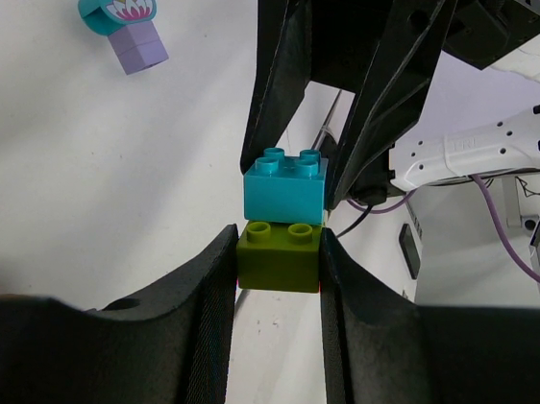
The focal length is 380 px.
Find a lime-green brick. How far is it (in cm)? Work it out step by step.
Location: (278, 253)
Edge pixels: (276, 290), (280, 223)
Size in the image = sqrt((280 - 276)**2 + (290 - 223)**2) = 67 px
Actual size ~ 2.5 cm
Depth = focal length * actual size / size in the image = 380 * 2.5 / 67 = 14.2 cm
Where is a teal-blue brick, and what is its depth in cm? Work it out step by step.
Location: (283, 185)
Edge pixels: (244, 183), (324, 188)
Size in the image = sqrt((324 - 244)**2 + (188 - 183)**2) = 80 px
Actual size ~ 3.1 cm
Depth = focal length * actual size / size in the image = 380 * 3.1 / 80 = 14.7 cm
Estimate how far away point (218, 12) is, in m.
0.484
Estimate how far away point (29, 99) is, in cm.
28.9
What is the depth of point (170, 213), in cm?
38.8
